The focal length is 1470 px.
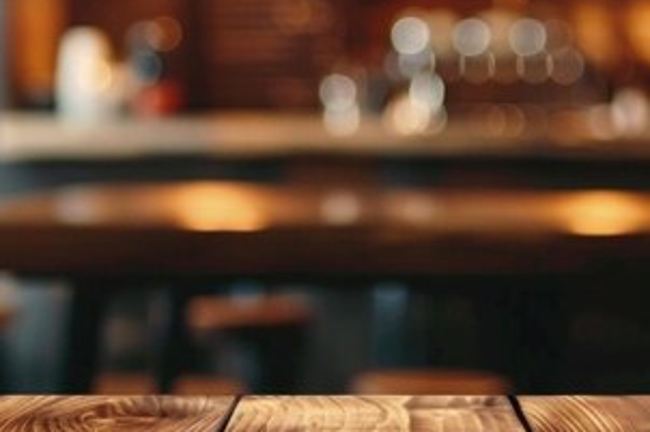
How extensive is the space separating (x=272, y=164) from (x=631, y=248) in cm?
269

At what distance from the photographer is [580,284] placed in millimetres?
2300

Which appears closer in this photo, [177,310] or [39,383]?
[177,310]

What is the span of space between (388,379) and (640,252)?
58cm

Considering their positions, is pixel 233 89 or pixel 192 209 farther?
pixel 233 89

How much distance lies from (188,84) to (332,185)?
2.46 meters

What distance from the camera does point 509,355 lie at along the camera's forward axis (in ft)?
8.62

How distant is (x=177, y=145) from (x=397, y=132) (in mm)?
714

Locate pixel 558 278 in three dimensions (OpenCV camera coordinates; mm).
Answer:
(367, 98, 2297)

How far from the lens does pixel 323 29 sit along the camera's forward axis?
7006mm

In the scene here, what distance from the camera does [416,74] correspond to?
5896 mm

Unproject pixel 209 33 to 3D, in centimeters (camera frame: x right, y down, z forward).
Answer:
(-55, -88, 711)

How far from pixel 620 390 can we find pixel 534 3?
3.18 meters

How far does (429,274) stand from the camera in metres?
2.38

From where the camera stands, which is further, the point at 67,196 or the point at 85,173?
the point at 85,173

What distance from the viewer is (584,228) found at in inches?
92.7

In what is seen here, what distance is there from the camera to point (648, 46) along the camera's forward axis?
690 cm

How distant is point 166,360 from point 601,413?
7.99 ft

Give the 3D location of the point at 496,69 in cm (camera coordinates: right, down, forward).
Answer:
(70, -60, 600)

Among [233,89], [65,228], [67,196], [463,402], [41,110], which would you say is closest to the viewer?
[463,402]

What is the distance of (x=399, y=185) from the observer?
15.9ft

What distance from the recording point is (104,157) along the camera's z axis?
4.88 m

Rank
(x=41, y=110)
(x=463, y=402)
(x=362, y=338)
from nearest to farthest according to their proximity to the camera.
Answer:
1. (x=463, y=402)
2. (x=362, y=338)
3. (x=41, y=110)
